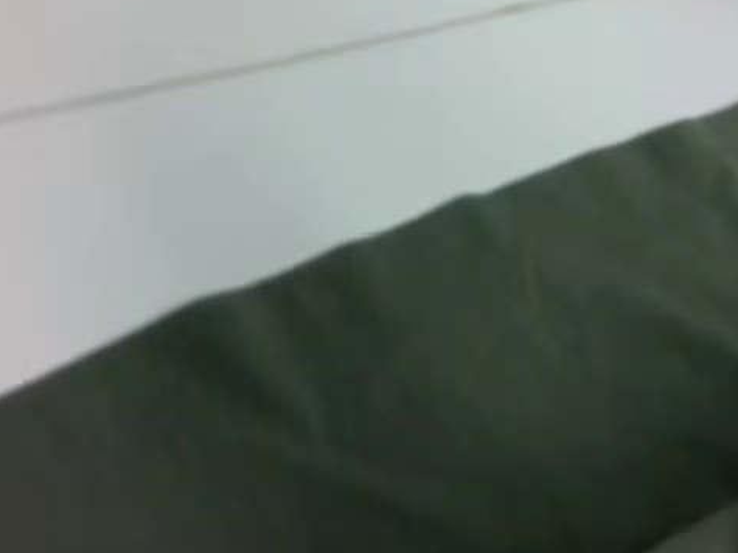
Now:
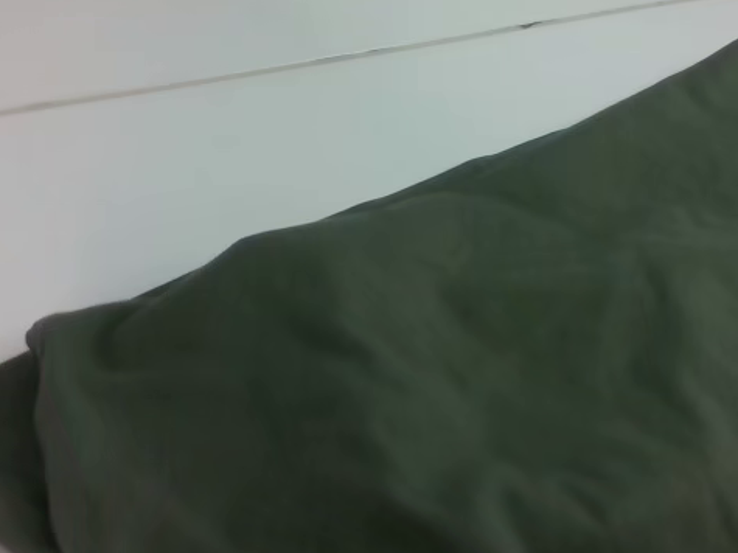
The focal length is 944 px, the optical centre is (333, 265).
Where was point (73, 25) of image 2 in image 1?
[45, 3]
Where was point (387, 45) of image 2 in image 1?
[365, 30]
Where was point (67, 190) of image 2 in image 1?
[43, 215]
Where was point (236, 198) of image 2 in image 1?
[209, 223]
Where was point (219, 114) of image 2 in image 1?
[194, 119]
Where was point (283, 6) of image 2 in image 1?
out of view
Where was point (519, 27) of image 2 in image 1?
[499, 7]
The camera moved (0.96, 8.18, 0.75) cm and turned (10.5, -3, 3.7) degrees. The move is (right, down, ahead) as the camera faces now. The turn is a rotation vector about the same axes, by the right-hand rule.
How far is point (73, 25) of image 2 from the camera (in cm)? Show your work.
In image 1: (45, 3)
Lens distortion: small
With the camera's turn undone = (45, 3) rotated by (-10.5, 3, -3.7) degrees = (96, 201)
Parallax in y = 201 − 25 = 176 px
Pixels from centre = 201 − 265 = -64 px
Depth = (focal length × move down − pixels from centre × move ahead) / parallax = (944 × 8.18 − (-64) × 0.75) / 176 = (7721.92 − (-48)) / 176 = 7769.92 / 176 = 44.1 cm
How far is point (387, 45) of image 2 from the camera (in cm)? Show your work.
In image 1: (365, 30)
Lens distortion: small
With the camera's turn undone = (365, 30) rotated by (-10.5, 3, -3.7) degrees = (404, 204)
Parallax in y = 204 − 45 = 159 px
Pixels from centre = 204 − 265 = -61 px
Depth = (focal length × move down − pixels from centre × move ahead) / parallax = (944 × 8.18 − (-61) × 0.75) / 159 = (7721.92 − (-45.75)) / 159 = 7767.67 / 159 = 48.9 cm
